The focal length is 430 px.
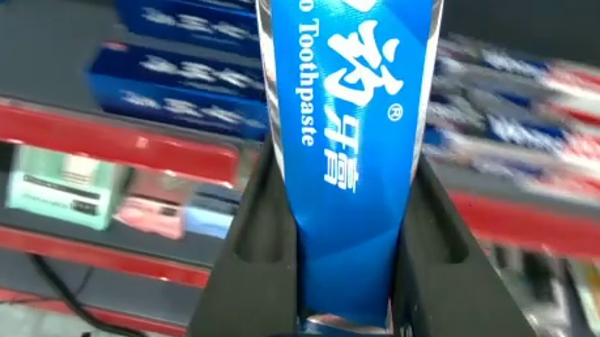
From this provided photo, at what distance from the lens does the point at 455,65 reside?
0.40 meters

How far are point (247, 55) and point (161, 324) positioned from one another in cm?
88.6

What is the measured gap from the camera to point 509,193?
38.9cm

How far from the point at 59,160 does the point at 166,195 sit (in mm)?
191

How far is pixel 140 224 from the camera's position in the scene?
766 mm

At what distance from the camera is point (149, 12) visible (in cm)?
41.8

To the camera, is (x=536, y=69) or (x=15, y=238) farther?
(x=15, y=238)

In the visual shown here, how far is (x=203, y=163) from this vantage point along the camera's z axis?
395mm

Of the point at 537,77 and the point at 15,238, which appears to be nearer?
the point at 537,77

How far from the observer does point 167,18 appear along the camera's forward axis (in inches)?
16.53

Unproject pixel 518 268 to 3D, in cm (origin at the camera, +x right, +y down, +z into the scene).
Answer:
(37.2, 17.1, 74.8)

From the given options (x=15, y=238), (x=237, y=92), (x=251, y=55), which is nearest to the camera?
(x=237, y=92)

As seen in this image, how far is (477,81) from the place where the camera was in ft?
1.33

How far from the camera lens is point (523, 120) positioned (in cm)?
36.5

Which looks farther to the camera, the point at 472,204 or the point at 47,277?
the point at 47,277

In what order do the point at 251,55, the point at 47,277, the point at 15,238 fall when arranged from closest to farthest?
the point at 251,55
the point at 15,238
the point at 47,277

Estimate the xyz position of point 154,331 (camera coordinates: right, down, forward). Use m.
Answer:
(-0.370, 0.413, 1.110)

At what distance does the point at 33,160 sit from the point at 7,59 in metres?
0.38

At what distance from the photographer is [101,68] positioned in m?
0.35

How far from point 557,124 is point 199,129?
1.018ft

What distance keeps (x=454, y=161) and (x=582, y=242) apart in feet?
0.47

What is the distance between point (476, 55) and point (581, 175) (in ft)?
0.45

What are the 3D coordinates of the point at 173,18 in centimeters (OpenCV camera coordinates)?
(-12.6, -14.7, 41.9)
